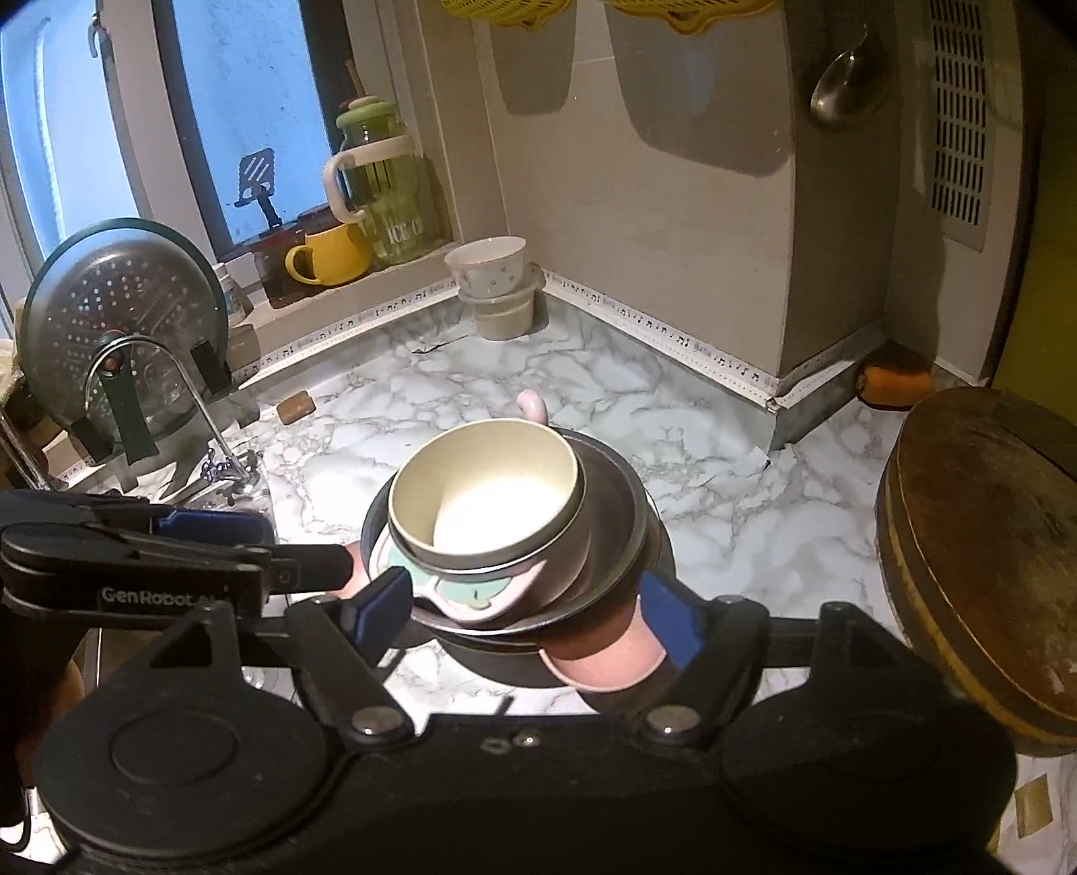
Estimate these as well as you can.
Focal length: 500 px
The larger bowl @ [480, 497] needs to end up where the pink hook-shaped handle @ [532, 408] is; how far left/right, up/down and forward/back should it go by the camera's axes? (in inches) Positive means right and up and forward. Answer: (1.4, 2.3, 0.7)
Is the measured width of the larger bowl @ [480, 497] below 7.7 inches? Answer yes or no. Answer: Yes.
